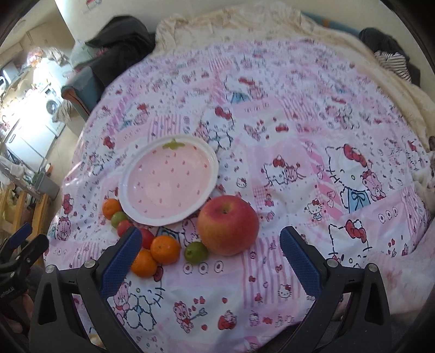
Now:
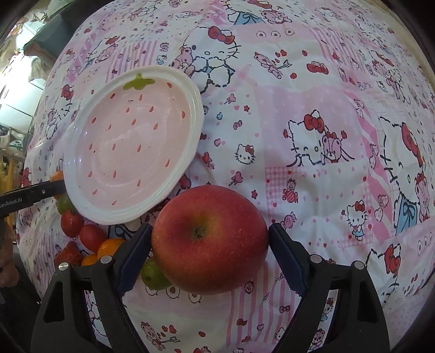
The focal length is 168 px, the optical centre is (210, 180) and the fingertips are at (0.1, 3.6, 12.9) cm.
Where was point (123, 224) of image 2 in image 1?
[169, 228]
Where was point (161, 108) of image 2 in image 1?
[190, 162]
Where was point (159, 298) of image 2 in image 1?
[193, 275]
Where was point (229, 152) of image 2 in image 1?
[233, 183]
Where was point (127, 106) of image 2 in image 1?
[165, 159]
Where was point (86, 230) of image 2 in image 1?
[141, 231]
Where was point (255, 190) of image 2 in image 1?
[248, 201]
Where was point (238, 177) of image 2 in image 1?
[238, 195]
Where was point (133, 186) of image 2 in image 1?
[176, 207]
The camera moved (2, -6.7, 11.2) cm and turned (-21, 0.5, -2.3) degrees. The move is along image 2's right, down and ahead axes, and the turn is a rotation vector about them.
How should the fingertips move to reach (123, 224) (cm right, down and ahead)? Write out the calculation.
In image 1: (169, 228)
Lens distortion: large, but it has little effect on this depth
With the camera's turn undone = (169, 228) rotated by (21, -0.5, 2.3) degrees = (168, 164)
Shift in y = 164 − 224 = -60 px
Pixels from centre = 164 − 180 = -16 px
Depth = (focal length × move down − pixels from centre × move ahead) ÷ shift = (168 × (-6.7) − (-16) × 11.2) ÷ (-60) = (-1125.6 − (-179.2)) ÷ (-60) = -946.4 ÷ (-60) = 15.8 cm
Right of the camera ≈ -9.3 cm
Down from the camera ≈ 4.8 cm
From the fingertips = (right, down, depth) − fingertips = (-9.3, 4.8, 15.8) − (0.1, 3.6, 12.9) = (-9.4, 1.2, 2.9) cm
If I closed now, would that point be between the fingertips? no
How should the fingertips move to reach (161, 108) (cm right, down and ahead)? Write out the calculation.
In image 1: (190, 162)
Lens distortion: too large to triangulate
Depth by eye ≈ 17.9 cm
Right of the camera ≈ -5.8 cm
Down from the camera ≈ -8.5 cm
From the fingertips = (right, down, depth) − fingertips = (-5.8, -8.5, 17.9) − (0.1, 3.6, 12.9) = (-5.9, -12.1, 5.0) cm
If I closed now, would that point be between the fingertips? no
